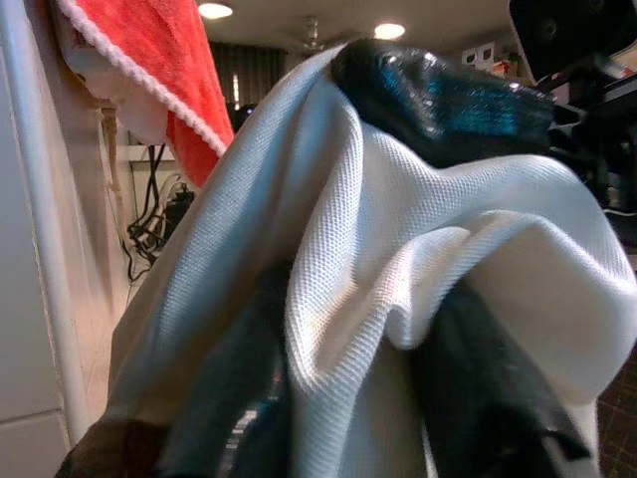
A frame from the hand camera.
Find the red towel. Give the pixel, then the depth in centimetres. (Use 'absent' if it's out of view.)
column 158, row 69, 31.0 centimetres
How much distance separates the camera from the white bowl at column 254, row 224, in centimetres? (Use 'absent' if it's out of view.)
absent
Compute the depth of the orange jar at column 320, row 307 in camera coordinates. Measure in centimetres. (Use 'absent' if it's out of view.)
absent
